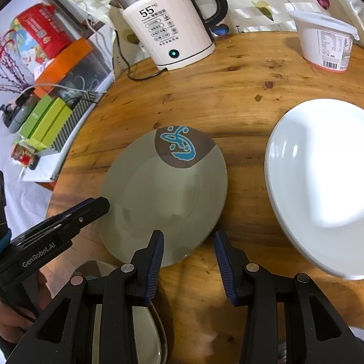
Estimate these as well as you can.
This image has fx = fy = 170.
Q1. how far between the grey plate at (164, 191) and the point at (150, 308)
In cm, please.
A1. 11.0 centimetres

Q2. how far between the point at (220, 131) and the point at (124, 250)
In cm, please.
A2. 15.7 centimetres

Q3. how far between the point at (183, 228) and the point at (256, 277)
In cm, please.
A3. 8.0 centimetres

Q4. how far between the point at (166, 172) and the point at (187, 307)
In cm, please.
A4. 13.0 centimetres

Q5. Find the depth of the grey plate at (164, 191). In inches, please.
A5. 6.6 inches

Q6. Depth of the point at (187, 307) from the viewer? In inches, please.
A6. 4.6 inches

